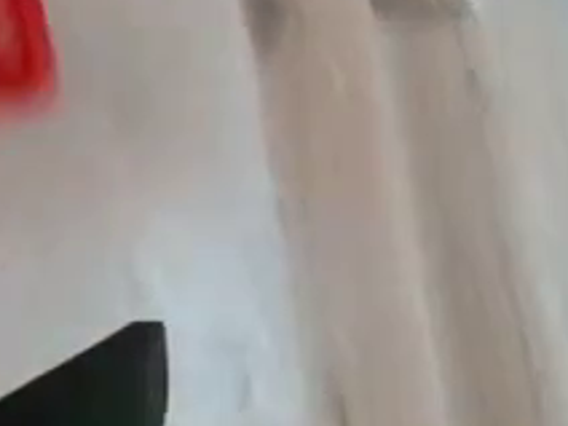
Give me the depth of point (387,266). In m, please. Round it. approximately 0.27 m
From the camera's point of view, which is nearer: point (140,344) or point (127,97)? point (140,344)
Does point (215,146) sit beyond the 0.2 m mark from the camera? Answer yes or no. yes
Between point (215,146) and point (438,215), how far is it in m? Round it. approximately 0.07 m
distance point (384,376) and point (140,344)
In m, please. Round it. approximately 0.17 m
